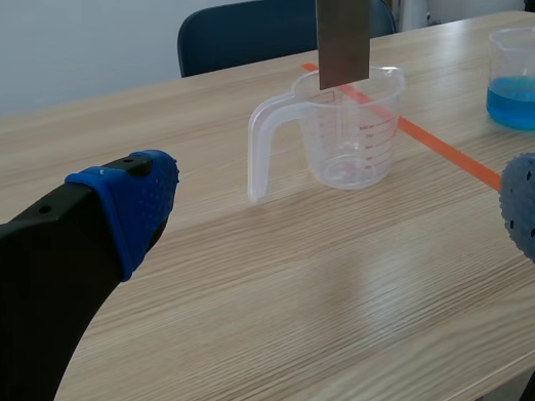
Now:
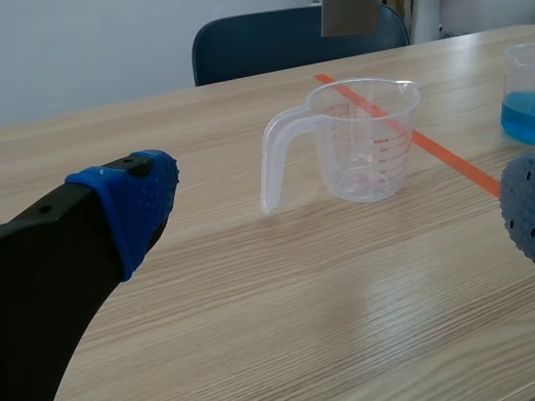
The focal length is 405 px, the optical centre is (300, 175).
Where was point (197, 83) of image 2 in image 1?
[183, 74]
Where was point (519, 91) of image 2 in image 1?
[503, 77]
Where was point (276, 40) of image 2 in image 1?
[262, 29]
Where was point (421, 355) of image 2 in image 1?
[408, 337]
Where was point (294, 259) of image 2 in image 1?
[282, 247]
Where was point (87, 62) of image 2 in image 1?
[71, 55]
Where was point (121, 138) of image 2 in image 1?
[106, 131]
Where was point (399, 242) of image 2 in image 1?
[385, 228]
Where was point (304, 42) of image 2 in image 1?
[291, 31]
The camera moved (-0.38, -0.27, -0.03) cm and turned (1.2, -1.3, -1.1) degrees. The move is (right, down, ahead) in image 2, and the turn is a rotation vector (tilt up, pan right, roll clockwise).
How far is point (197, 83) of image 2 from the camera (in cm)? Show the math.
In image 1: (183, 74)
Lens distortion: small
With the camera's turn undone = (183, 74) rotated by (-1.2, 1.3, 1.1) degrees = (195, 81)
Parallax in x = 195 - 197 = -2 px, too small to triangulate
Depth by eye ~ 75.9 cm
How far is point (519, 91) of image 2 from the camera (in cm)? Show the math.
In image 1: (503, 77)
Lens distortion: small
With the camera's turn undone = (503, 77) rotated by (-1.2, 1.3, 1.1) degrees = (515, 89)
Parallax in x = 515 - 519 = -4 px, too small to triangulate
Depth by eye ~ 40.7 cm
